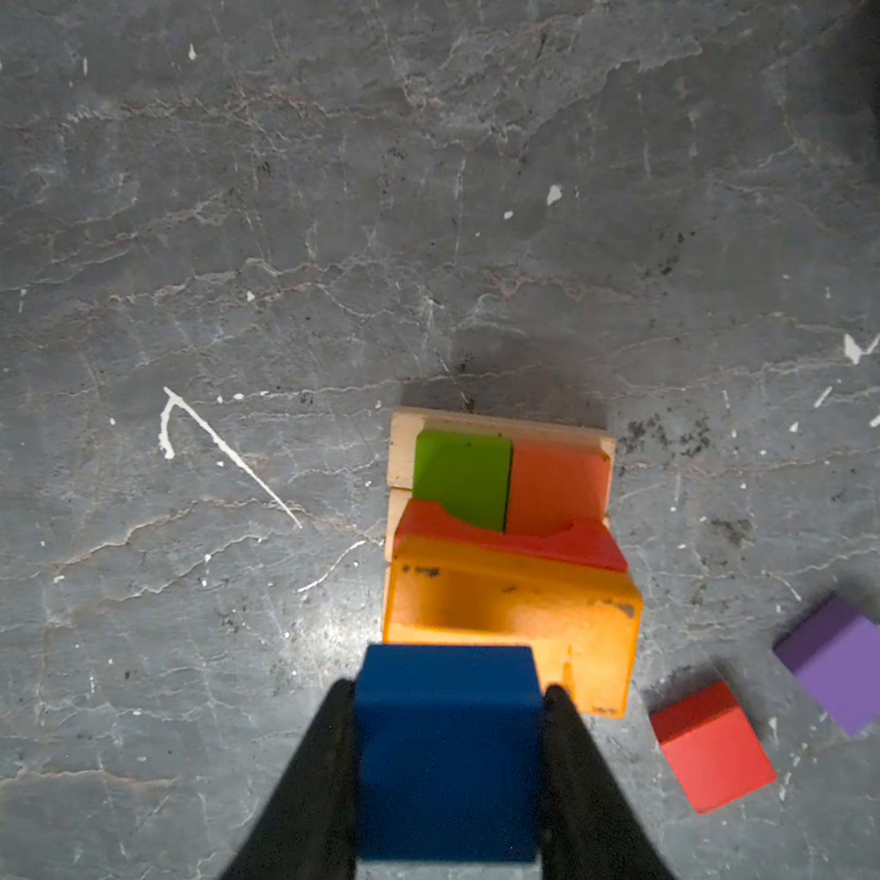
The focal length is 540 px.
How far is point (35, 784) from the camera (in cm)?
22.4
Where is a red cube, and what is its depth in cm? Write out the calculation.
Position in the image: (707, 738)
Edges: (673, 769), (752, 729)
Size in the image = sqrt((752 - 673)^2 + (769 - 729)^2) = 89 px
True size ≈ 2.9 cm
Depth = focal length * true size / size in the image = 540 * 2.9 / 89 = 17.6 cm
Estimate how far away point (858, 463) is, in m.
0.183
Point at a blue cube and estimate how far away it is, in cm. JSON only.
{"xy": [446, 705], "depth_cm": 8.3}
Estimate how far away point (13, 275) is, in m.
0.200
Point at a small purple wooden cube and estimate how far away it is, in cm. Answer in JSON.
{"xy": [840, 655], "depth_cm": 17.7}
